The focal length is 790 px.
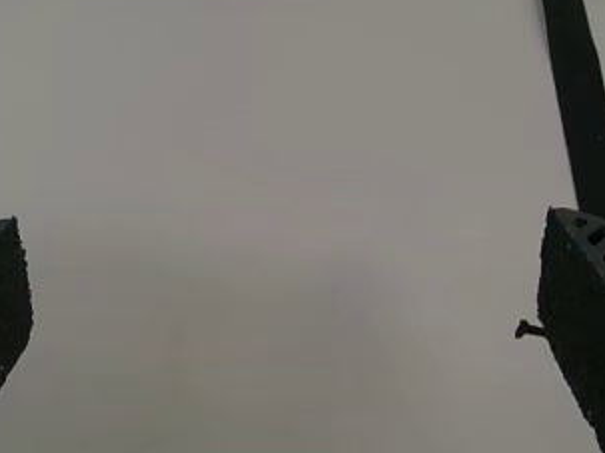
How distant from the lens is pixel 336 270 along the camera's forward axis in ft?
1.068

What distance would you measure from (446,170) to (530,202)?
40 mm

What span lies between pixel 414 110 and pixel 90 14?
7.48 inches

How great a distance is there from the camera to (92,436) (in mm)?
285

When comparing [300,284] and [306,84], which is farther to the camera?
[306,84]

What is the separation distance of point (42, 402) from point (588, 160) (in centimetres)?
25.6

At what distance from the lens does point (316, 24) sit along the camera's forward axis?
1.400 feet

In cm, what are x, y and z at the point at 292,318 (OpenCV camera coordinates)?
(-0.4, 3.7, 31.3)

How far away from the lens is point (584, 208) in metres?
0.341

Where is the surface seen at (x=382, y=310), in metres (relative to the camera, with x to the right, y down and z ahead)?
(0.032, 0.034, 0.313)

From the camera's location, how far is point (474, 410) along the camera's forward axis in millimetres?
285

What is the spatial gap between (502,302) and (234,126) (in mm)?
153

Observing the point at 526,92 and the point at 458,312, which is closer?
the point at 458,312

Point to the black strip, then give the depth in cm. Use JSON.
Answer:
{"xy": [570, 48], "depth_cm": 40.5}

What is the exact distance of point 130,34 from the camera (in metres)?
0.426

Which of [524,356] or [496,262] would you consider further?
[496,262]

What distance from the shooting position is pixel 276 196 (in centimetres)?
35.2

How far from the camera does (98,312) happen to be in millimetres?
318
